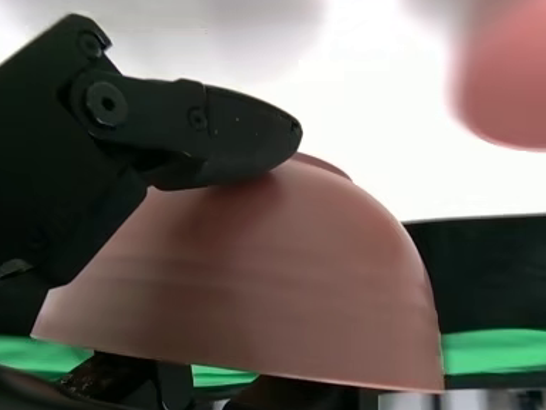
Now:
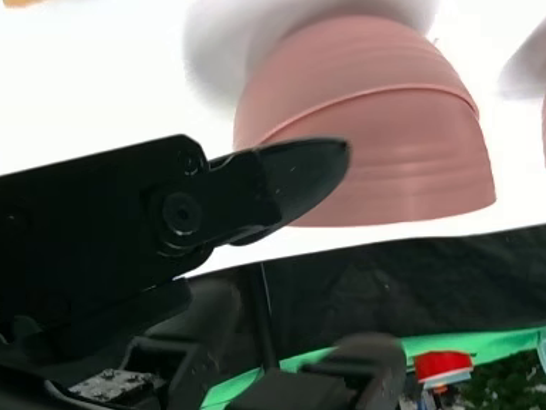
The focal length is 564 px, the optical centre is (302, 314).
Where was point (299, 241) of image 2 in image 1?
[501, 201]
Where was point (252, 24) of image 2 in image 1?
out of view
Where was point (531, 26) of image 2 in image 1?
out of view
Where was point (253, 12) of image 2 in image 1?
out of view
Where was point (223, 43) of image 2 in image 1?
out of view
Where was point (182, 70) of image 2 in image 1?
out of view
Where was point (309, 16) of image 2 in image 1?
out of view
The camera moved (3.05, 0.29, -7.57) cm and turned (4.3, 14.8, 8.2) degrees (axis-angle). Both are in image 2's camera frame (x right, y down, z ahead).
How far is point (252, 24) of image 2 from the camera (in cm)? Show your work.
Match in image 1: out of view, so can't triangulate
Depth by eye ≈ 25.6 cm
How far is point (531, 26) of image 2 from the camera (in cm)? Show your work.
Match in image 1: out of view, so can't triangulate
Depth by eye ≈ 30.3 cm
